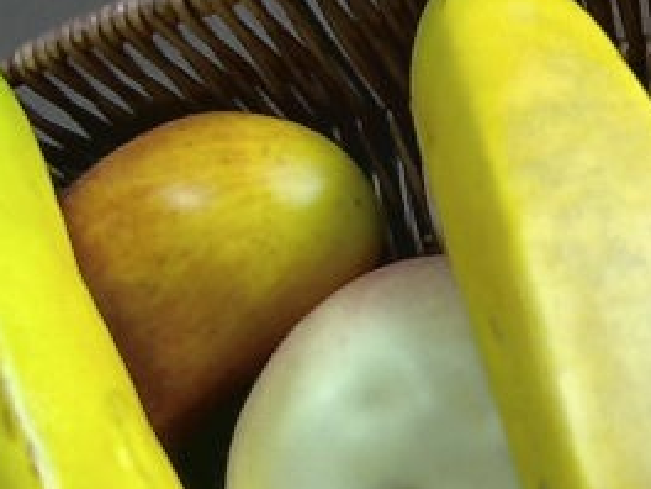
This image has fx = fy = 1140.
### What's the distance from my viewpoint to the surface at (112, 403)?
Its depth is about 20.2 cm.

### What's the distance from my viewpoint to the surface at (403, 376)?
Its depth is about 18.9 cm.

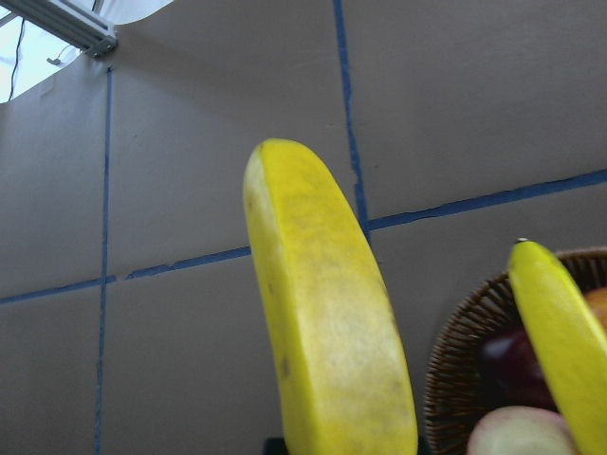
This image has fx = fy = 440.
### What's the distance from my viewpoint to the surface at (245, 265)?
Its depth is about 49.6 cm.

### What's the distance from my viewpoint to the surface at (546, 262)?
Its depth is about 27.4 cm.

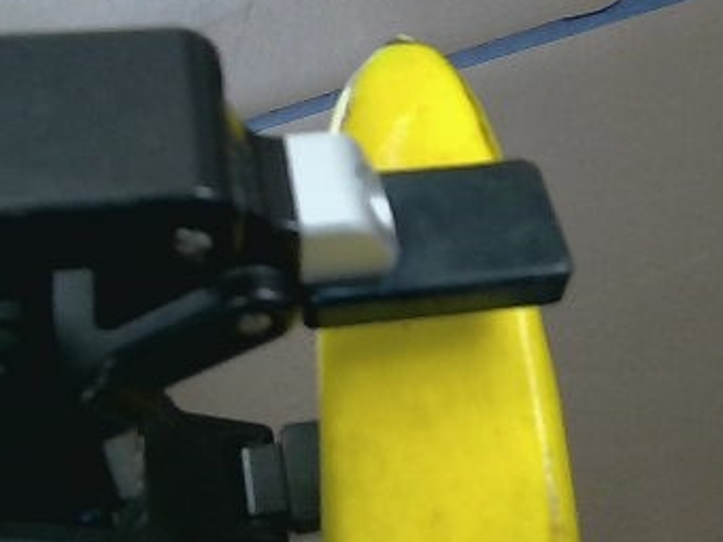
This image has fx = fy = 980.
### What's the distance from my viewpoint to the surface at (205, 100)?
Its depth is about 11.7 cm.

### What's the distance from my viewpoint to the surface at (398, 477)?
Its depth is about 13.8 cm.

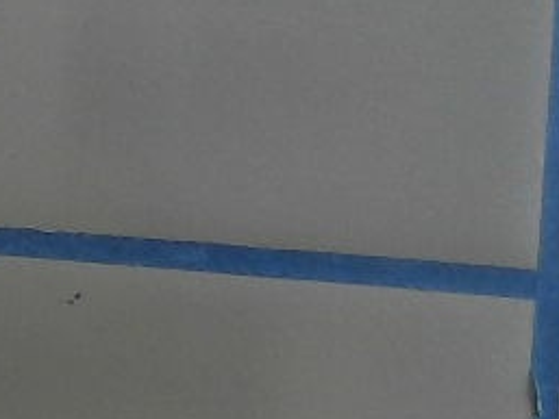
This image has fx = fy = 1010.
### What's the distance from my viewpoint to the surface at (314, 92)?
Its depth is about 34.7 cm.

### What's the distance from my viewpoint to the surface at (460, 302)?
Its depth is about 34.2 cm.

